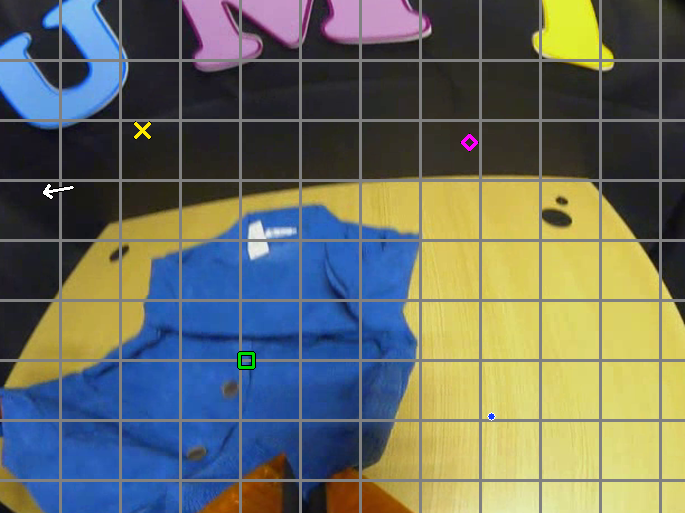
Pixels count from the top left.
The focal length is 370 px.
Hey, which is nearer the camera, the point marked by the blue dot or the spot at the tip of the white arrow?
The point marked by the blue dot.
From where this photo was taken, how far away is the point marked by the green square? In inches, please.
15.2 in.
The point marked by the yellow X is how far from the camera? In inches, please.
22.6 in.
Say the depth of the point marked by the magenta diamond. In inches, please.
22.9 in.
